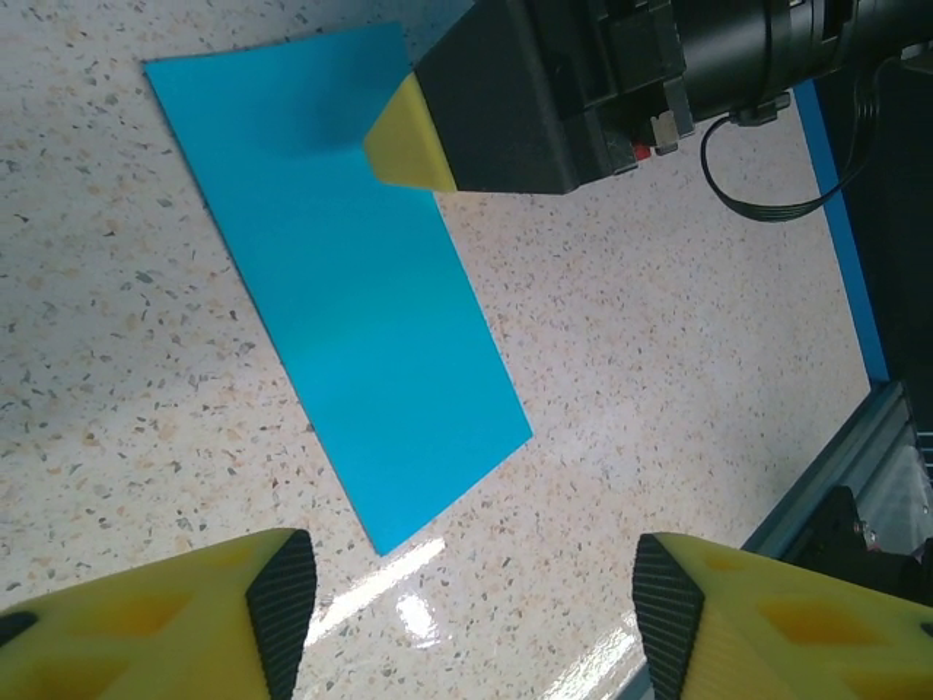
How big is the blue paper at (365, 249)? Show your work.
True size ≈ 19.4 cm
Edge pixels: (271, 48), (474, 482)
Size in the image = √((474 - 271)² + (482 - 48)²) = 479 px
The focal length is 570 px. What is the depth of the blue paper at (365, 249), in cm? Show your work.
Depth = focal length · true size / size in the image = 570 · 19.4 / 479 = 23.1 cm
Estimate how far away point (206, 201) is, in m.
0.195
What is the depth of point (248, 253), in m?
0.201
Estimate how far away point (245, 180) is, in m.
0.204
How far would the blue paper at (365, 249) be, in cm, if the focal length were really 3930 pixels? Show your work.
Depth = focal length · true size / size in the image = 3930 · 19.4 / 479 = 159.2 cm
